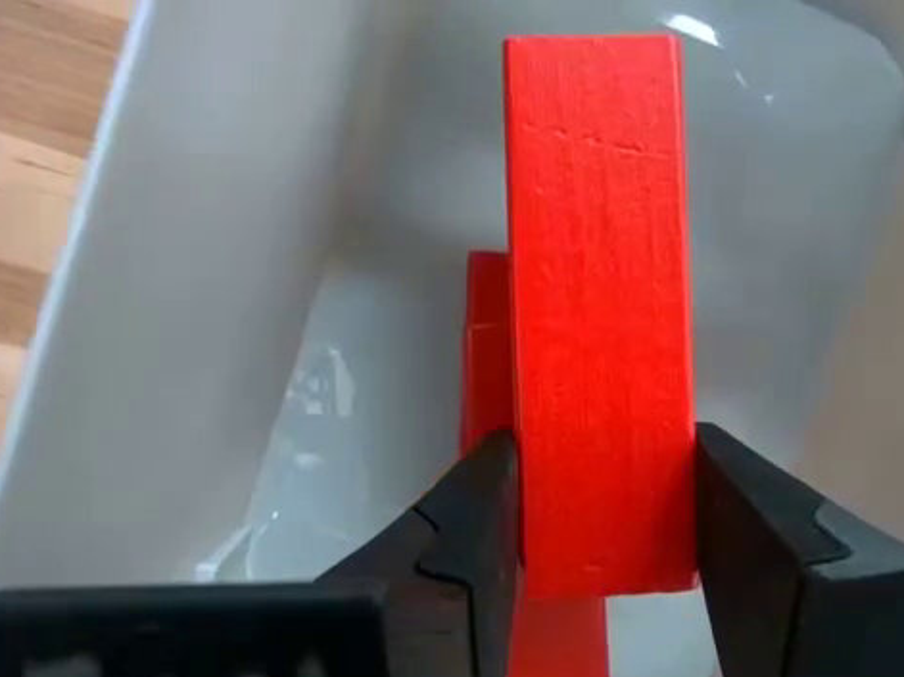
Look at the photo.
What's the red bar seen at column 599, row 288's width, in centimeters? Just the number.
2.6

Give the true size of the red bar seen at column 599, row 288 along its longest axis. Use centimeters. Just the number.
8.2

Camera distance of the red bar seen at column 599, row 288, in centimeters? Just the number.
9.2

